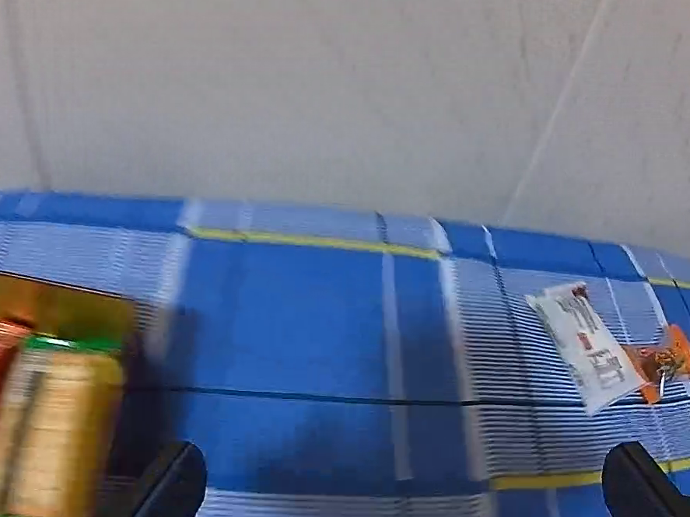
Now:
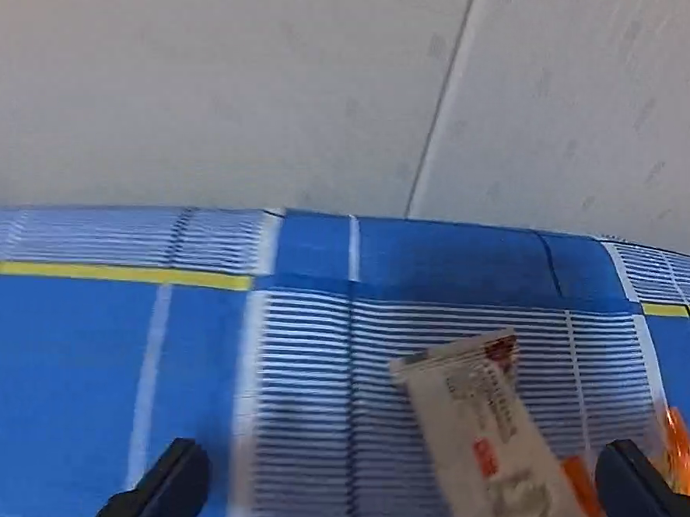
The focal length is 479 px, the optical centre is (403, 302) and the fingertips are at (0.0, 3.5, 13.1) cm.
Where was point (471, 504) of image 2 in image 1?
[582, 365]
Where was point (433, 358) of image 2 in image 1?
[547, 293]
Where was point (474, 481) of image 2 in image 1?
[581, 352]
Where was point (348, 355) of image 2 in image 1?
[502, 292]
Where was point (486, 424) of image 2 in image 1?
[582, 324]
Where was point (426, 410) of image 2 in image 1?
[550, 317]
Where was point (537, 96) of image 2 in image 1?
[584, 155]
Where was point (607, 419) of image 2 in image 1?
[637, 333]
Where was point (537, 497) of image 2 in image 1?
[614, 362]
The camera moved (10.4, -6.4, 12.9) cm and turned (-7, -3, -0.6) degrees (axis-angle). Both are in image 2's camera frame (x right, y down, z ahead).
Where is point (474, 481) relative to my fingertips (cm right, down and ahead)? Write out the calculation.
Match in image 1: (581, 352)
Lens distortion: small
Corrected for the turn = (581, 352) rotated by (7, 3, 0.6) degrees = (609, 296)
Shift in y = 296 - 481 = -185 px
Pixels from centre = 296 - 302 = -6 px
Depth = (focal length * move down - pixels from centre * move ahead) / shift = (479 * (-6.4) - (-6) * 12.9) / (-185) = (-3065.6 - (-77.4)) / (-185) = -2988.2 / (-185) = 16.2 cm
Right of the camera ≈ 2.5 cm
Down from the camera ≈ 6.4 cm
Offset = (right, down, depth) - fingertips = (2.5, 6.4, 16.2) - (0.0, 3.5, 13.1) = (2.5, 2.9, 3.1) cm
Between the fingers? no
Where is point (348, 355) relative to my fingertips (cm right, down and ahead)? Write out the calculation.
Match in image 1: (502, 292)
Lens distortion: small
Corrected for the turn = (502, 292) rotated by (7, 3, 0.6) degrees = (530, 234)
Shift in x = 530 - 348 = 182 px
Pixels from centre = 530 - 403 = 127 px
Depth = (focal length * move right - pixels from centre * move ahead) / shift = (479 * 10.4 - 127 * 12.9) / 182 = (4981.6 - 1638.3) / 182 = 3343.3 / 182 = 18.4 cm
Right of the camera = (x - centre x) * depth / focal length = (348 - 403) * 18.4 / 479 = -2.1 cm
Down from the camera = (y - centre y) * depth / focal length = (355 - 302) * 18.4 / 479 = 2.0 cm
Offset = (right, down, depth) - fingertips = (-2.1, 2.0, 18.4) - (0.0, 3.5, 13.1) = (-2.1, -1.5, 5.3) cm
Between the fingers? no
